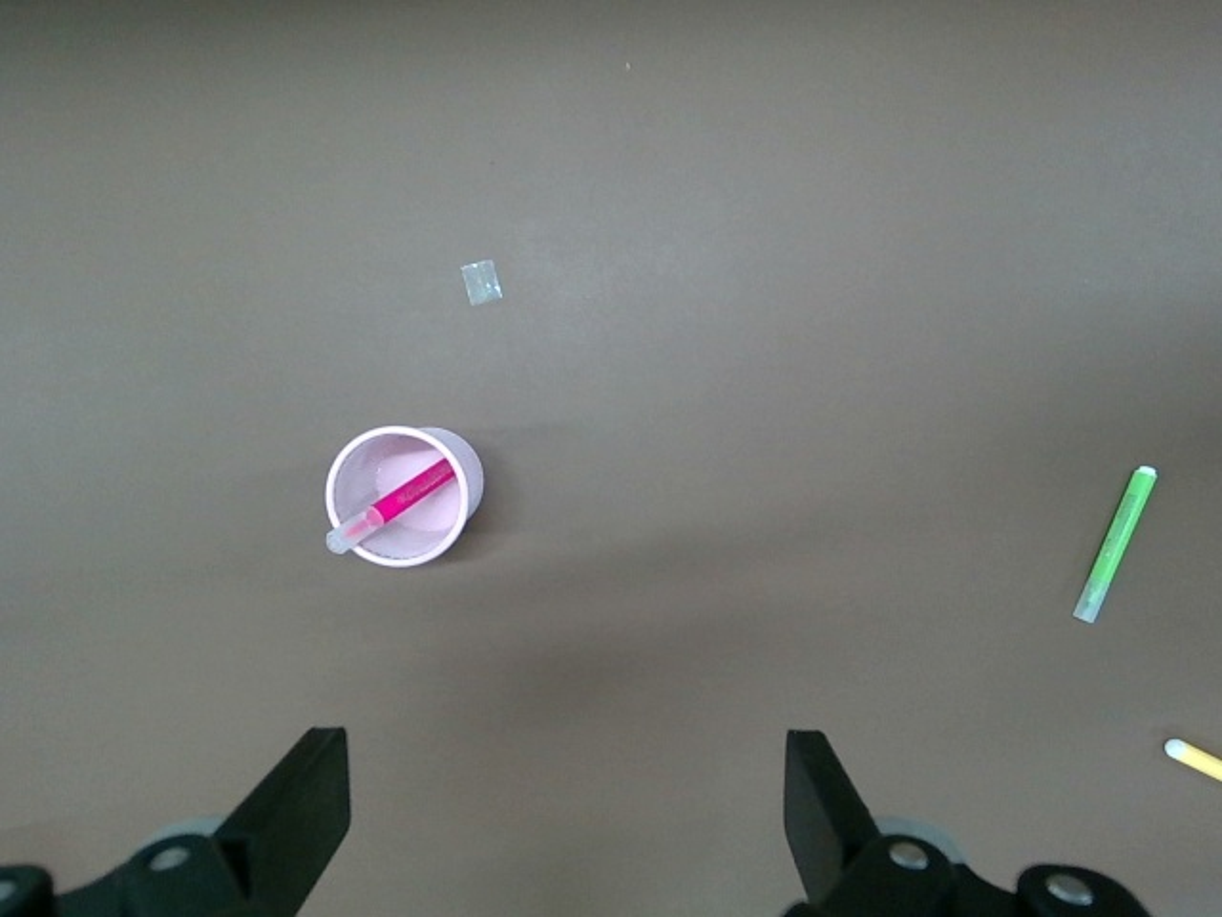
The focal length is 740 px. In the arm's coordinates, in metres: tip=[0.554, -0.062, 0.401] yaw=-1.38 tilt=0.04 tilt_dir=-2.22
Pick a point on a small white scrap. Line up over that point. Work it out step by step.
Small white scrap: at (482, 281)
Where the gripper would land: (589, 485)
Offset right in the image ≈ -0.075 m
Offset up in the image ≈ 0.153 m
Image right, in the arm's axes = (cos(yaw), sin(yaw)) = (cos(-1.38), sin(-1.38)) = (0.190, -0.982)
Image up, in the arm's axes = (-sin(yaw), cos(yaw)) = (0.982, 0.190)
Move = offset right × image right + offset up × image up = -0.075 × (0.190, -0.982) + 0.153 × (0.982, 0.190) = (0.136, 0.103) m
Goal = tip + move = (0.554, -0.062) + (0.136, 0.103) = (0.690, 0.041) m
Length of the move = √(0.136² + 0.103²) = 0.171 m
Already lined up (within 0.02 m)? 0.171 ≥ 0.02, so no
